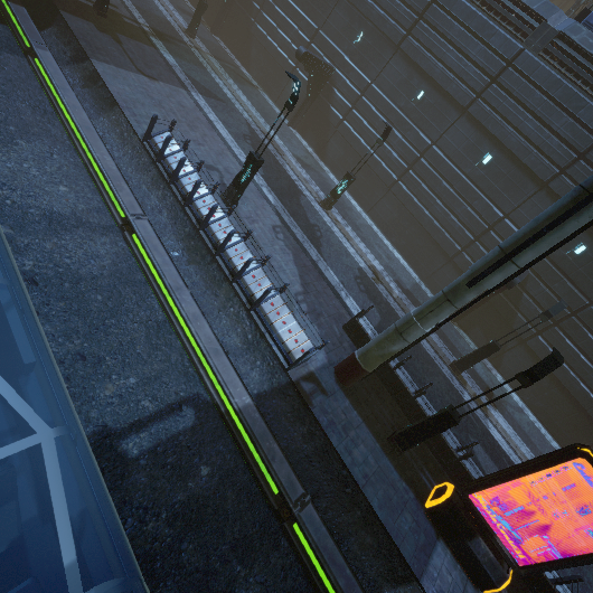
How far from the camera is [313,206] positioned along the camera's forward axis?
2012 centimetres

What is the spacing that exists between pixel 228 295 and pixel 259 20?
85.7 feet

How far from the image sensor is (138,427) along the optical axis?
8880 mm

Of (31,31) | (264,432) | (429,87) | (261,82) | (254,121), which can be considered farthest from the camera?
(261,82)

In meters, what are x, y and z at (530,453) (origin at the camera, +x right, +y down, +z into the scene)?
(11.24, 7.47, 17.60)

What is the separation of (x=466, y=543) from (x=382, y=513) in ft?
8.69

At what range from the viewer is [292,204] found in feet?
61.3

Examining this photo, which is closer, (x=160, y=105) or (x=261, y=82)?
(x=160, y=105)

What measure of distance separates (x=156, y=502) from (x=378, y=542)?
606 centimetres

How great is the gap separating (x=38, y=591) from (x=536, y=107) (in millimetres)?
23859

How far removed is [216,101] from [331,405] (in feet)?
62.1

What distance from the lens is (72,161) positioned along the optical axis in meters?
12.7

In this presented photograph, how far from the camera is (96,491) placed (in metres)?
7.70

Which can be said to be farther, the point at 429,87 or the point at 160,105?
the point at 429,87

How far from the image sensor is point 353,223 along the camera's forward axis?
22.1 m

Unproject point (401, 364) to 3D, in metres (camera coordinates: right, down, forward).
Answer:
(3.84, 2.44, 13.30)

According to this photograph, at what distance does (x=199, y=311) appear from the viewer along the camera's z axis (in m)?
11.2

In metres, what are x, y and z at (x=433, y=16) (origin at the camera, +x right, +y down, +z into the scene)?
(7.87, -16.12, 19.67)

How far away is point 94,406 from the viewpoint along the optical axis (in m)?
8.58

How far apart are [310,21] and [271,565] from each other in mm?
30172

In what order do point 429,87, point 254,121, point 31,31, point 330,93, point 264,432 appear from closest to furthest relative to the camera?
point 264,432, point 31,31, point 429,87, point 254,121, point 330,93

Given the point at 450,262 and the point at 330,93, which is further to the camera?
the point at 330,93

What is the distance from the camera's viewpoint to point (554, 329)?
1909 centimetres
